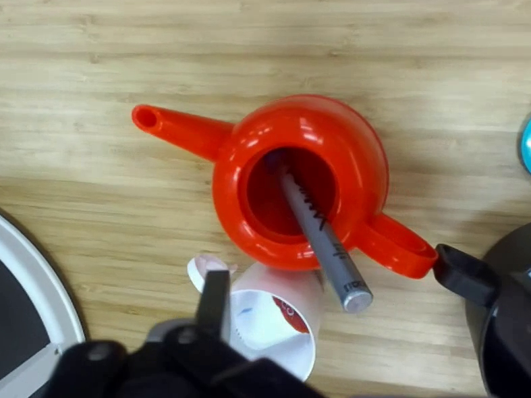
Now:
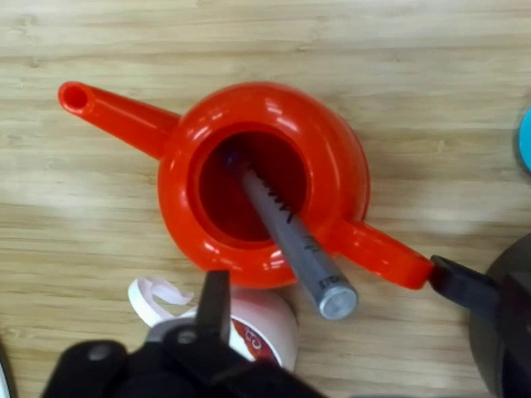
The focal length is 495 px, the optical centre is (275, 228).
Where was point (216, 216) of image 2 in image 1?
[261, 213]
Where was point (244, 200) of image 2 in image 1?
[283, 197]
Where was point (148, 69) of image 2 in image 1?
[196, 68]
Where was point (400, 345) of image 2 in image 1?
[408, 310]
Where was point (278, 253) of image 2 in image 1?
[310, 247]
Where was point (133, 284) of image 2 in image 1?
[191, 261]
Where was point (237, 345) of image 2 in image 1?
[275, 313]
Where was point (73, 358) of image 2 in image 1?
on the gripper
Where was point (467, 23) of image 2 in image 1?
[483, 35]
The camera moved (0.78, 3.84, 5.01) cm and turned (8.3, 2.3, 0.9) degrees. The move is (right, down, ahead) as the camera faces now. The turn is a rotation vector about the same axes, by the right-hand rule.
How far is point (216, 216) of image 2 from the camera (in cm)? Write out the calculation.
Same point in image 1: (261, 213)
Lens distortion: small
With the camera's turn undone = (261, 213) rotated by (-8.3, -2.3, -0.9) degrees = (241, 285)
Shift in y = 285 - 216 = 69 px
Pixels from centre = 285 - 228 = 57 px
Depth = (focal length * move down - pixels from centre * move ahead) / shift = (495 * 3.84 - 57 * 5.01) / 69 = (1900.8 - 285.57) / 69 = 1615.23 / 69 = 23.4 cm
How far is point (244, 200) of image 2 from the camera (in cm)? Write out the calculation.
Same point in image 1: (283, 197)
Lens distortion: small
With the camera's turn undone = (283, 197) rotated by (-8.3, -2.3, -0.9) degrees = (263, 269)
Shift in y = 269 - 200 = 69 px
Pixels from centre = 269 - 228 = 41 px
Depth = (focal length * move down - pixels from centre * move ahead) / shift = (495 * 3.84 - 41 * 5.01) / 69 = (1900.8 - 205.41) / 69 = 1695.39 / 69 = 24.6 cm
